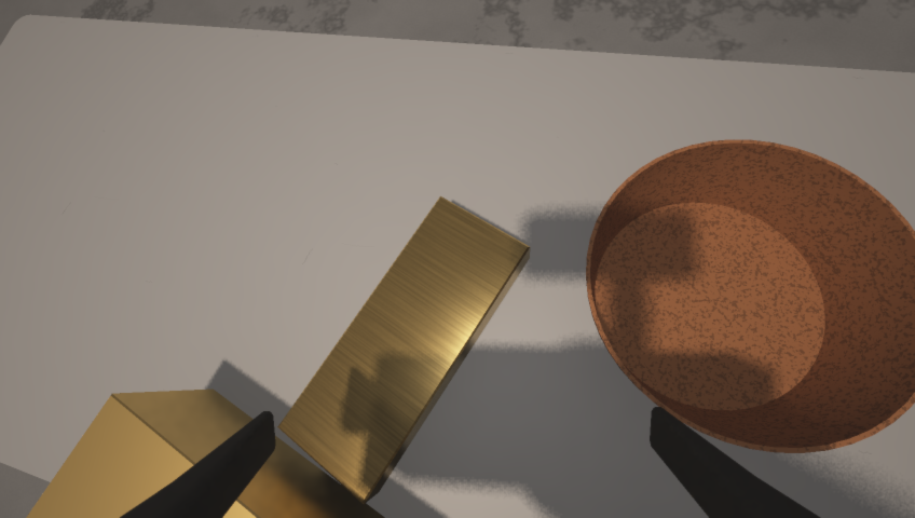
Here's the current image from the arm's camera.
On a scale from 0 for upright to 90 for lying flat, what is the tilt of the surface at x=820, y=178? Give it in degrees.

11°

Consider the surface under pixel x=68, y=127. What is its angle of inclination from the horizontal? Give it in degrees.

0°

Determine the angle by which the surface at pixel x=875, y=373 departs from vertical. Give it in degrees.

12°

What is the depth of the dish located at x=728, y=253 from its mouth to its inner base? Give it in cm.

3.5 centimeters

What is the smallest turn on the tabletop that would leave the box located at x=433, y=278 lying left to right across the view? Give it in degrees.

56°

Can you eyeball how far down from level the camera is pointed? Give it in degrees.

71°

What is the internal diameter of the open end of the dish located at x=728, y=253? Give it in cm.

9.9 centimeters

